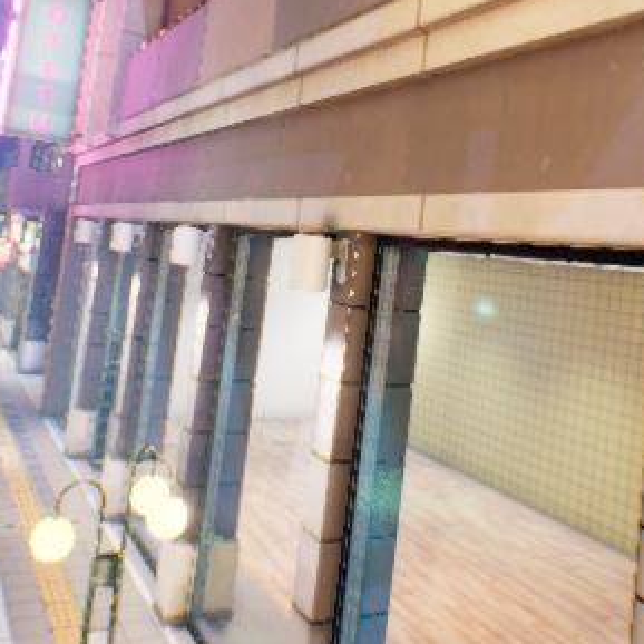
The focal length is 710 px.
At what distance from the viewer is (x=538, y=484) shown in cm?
1352

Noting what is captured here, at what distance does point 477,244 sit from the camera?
4402mm

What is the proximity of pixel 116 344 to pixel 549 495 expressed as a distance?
817cm

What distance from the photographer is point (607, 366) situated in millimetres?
12232

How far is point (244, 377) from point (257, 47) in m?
3.62

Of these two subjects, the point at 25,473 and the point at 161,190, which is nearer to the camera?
the point at 161,190

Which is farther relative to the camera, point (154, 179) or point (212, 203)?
point (154, 179)

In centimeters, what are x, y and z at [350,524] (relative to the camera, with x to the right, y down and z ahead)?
(21, 143, 554)

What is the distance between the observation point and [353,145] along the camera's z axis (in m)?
5.35

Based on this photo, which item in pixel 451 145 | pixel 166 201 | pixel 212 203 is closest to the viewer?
pixel 451 145

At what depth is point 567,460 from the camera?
1296cm

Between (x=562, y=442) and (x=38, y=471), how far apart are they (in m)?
8.88

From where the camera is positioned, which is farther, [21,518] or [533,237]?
[21,518]

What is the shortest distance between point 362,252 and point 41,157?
25.9 meters

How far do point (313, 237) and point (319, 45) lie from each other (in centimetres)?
164

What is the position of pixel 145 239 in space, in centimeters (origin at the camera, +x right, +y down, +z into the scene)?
(-256, -125, 1028)

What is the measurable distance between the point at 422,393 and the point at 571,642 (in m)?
7.93

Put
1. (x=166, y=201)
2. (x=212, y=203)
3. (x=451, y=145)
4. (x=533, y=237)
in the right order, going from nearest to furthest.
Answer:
(x=533, y=237), (x=451, y=145), (x=212, y=203), (x=166, y=201)

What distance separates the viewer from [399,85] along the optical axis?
15.9ft

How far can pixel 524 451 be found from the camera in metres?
13.8

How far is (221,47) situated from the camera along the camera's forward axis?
7474 mm

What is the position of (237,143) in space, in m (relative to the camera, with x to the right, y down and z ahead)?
(-0.91, -1.93, 7.42)

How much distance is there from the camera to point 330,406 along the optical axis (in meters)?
5.48
